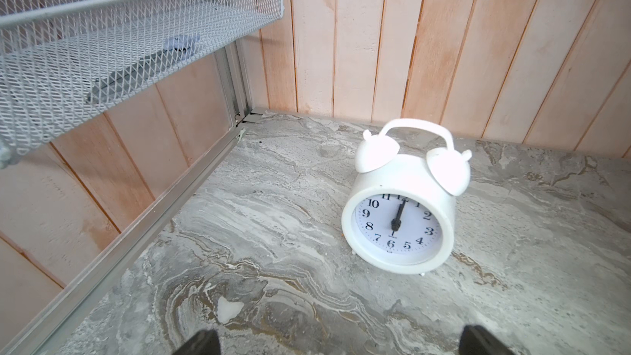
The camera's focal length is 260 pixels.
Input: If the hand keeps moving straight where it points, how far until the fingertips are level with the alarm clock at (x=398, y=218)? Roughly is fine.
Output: 10 cm from the fingertips.
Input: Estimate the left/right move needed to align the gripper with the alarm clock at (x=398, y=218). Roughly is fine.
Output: 4 cm right, more or less.
